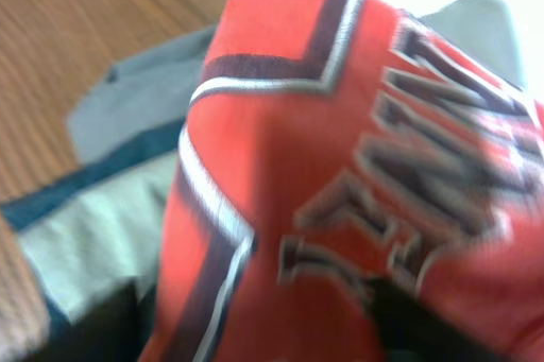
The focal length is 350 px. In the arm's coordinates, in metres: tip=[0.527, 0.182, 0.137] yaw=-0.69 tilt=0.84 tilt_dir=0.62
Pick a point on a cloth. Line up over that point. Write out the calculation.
Cloth: at (139, 98)
Spot straight below the gripper: (195, 294)
Gap right in the picture: about -0.048 m
Gap up in the picture: about 0.120 m
Picture right, in the arm's axes = (cos(yaw), sin(yaw)) = (cos(-0.69), sin(-0.69)) = (0.771, -0.637)
Picture up, in the arm's axes = (-sin(yaw), cos(yaw)) = (0.637, 0.771)
Move = gap right * picture right + gap up * picture up = -0.048 * (0.771, -0.637) + 0.120 * (0.637, 0.771) = (0.039, 0.123) m
Goal = tip + move = (0.527, 0.182) + (0.039, 0.123) = (0.566, 0.305) m
Distance to move = sqrt(0.039^2 + 0.123^2) = 0.129 m
Lined up already (within 0.02 m)? 0.129 >= 0.02, so no
